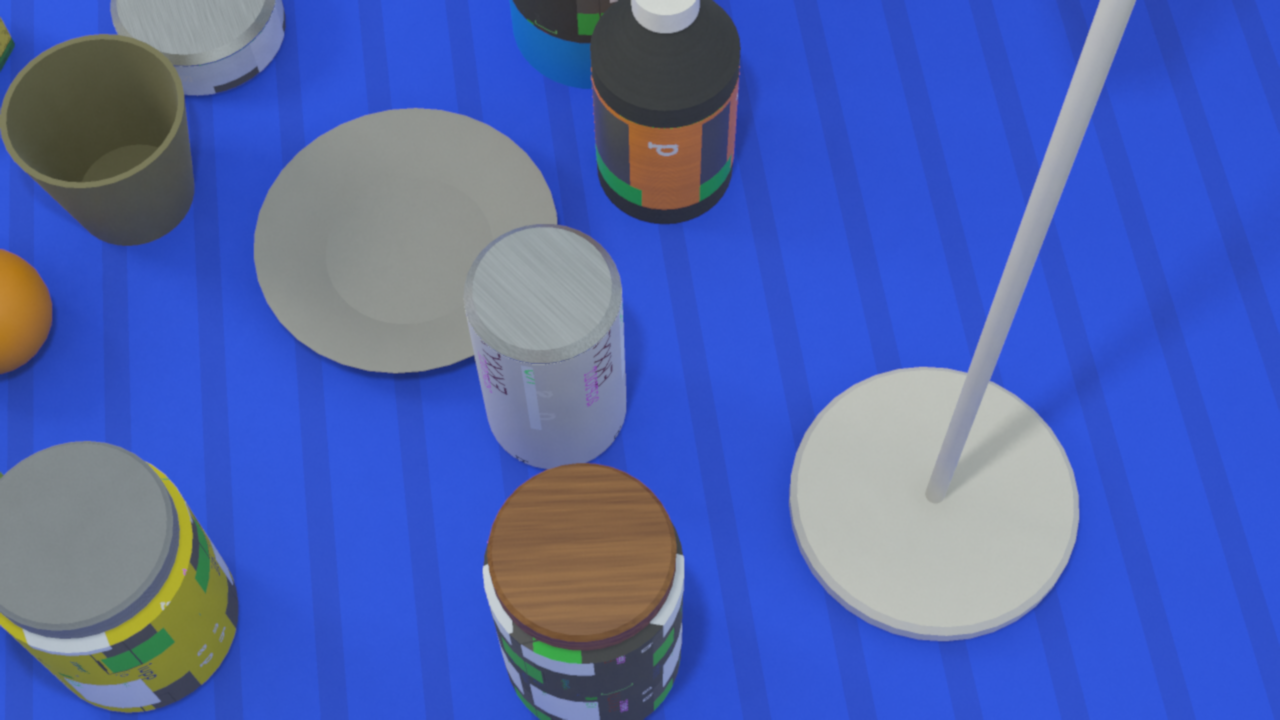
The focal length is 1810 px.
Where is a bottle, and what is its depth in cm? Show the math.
Pixel: (665, 106)
Endpoints: (594, 112), (736, 112)
Size in the image = 736 − 594 = 142 px
Physical size ≈ 6.6 cm
Distance from the camera = focal length × physical size / size in the image = 1810 × 6.6 / 142 = 84.1 cm
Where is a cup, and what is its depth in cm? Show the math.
Pixel: (104, 134)
Endpoints: (35, 57), (190, 204)
Size in the image = √((190 − 35)² + (204 − 57)²) = 214 px
Physical size ≈ 10.0 cm
Distance from the camera = focal length × physical size / size in the image = 1810 × 10.0 / 214 = 84.6 cm
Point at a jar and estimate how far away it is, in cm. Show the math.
Pixel: (586, 594)
Endpoints: (486, 591), (682, 591)
Size in the image = 682 − 486 = 196 px
Physical size ≈ 7.6 cm
Distance from the camera = focal length × physical size / size in the image = 1810 × 7.6 / 196 = 70.2 cm
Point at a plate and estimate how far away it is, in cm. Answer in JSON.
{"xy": [391, 234], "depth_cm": 89.9}
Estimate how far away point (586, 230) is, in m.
0.903
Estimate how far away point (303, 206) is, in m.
0.897
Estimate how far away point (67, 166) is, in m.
0.900
